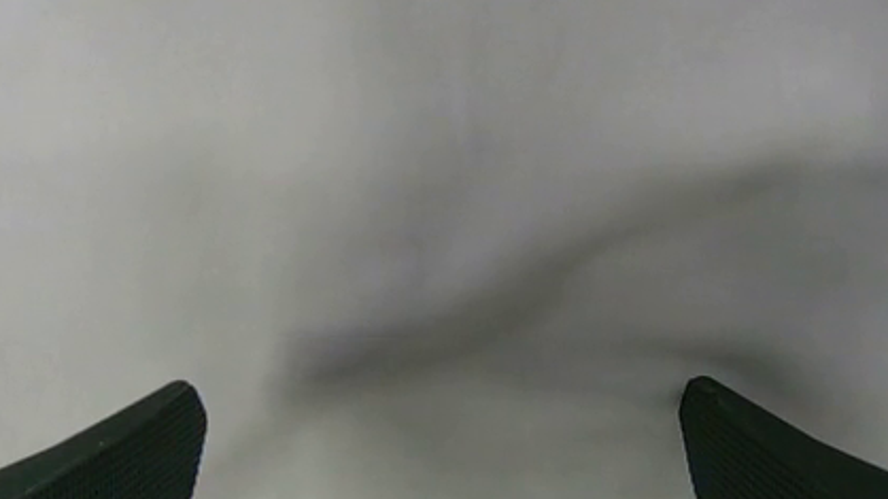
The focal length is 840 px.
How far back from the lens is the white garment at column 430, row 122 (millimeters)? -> 146 mm.
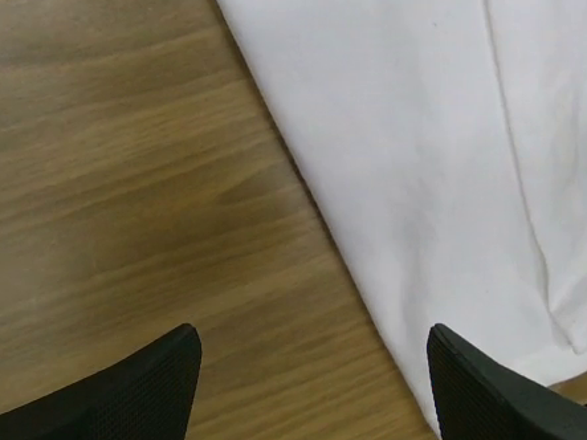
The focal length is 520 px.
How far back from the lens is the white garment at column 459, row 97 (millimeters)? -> 199 mm.
